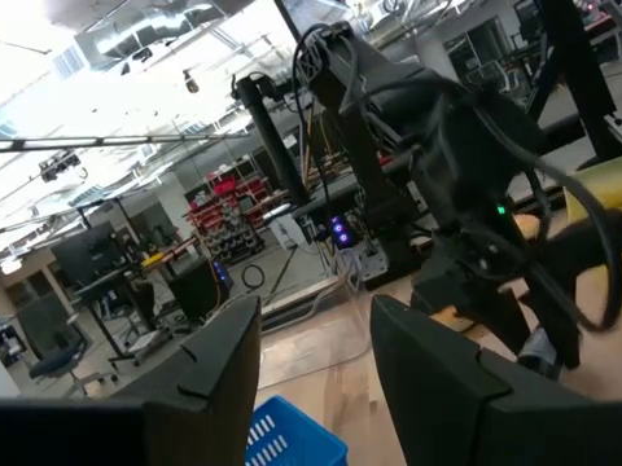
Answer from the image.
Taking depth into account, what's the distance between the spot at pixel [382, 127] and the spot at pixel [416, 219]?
approx 39.0 cm
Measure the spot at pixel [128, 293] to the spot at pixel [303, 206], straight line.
Somewhere around 312.9 cm.
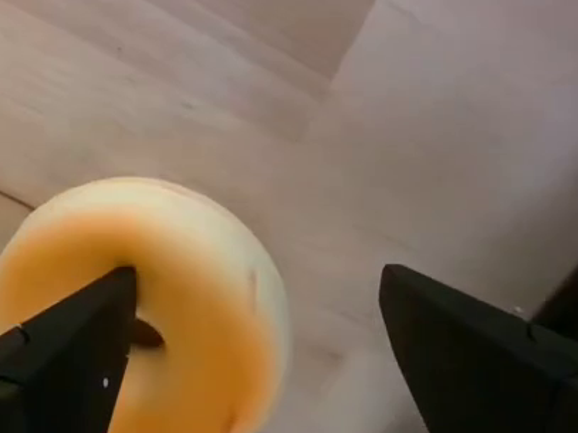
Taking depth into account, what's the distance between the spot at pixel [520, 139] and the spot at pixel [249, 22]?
approx 7.3 cm
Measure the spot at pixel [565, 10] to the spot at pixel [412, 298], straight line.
Somewhere around 7.6 cm.
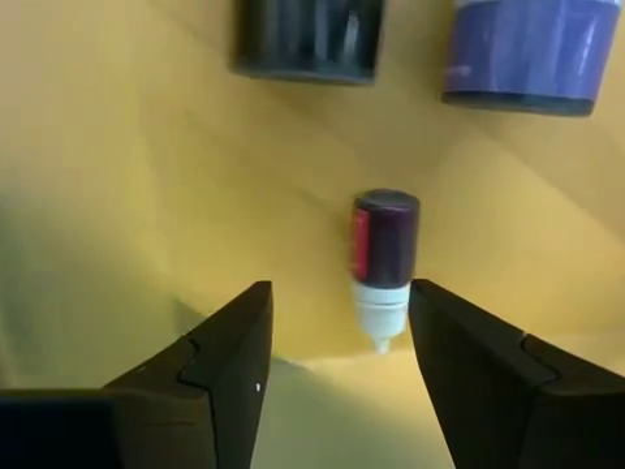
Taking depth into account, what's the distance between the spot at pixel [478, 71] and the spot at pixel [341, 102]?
approx 3.7 cm
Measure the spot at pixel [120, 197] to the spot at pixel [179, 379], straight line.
Somewhere around 8.0 cm.
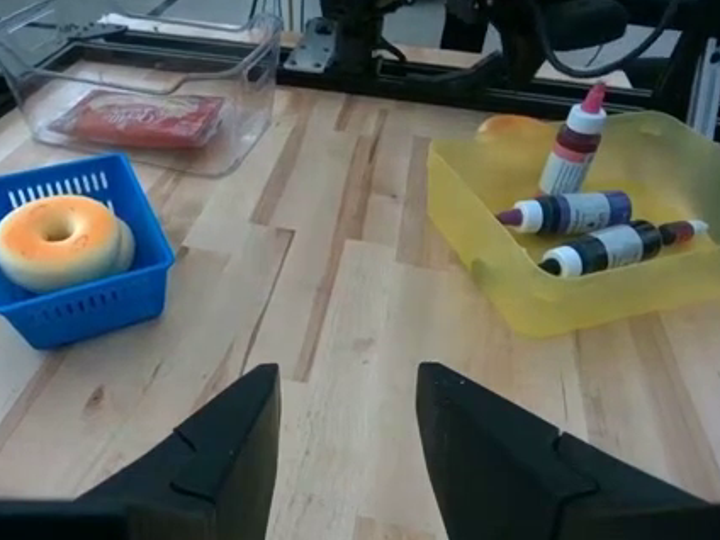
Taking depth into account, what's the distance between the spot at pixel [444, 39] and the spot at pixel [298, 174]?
approx 64.2 cm
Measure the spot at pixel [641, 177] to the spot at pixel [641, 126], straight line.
Somewhere around 5.0 cm.
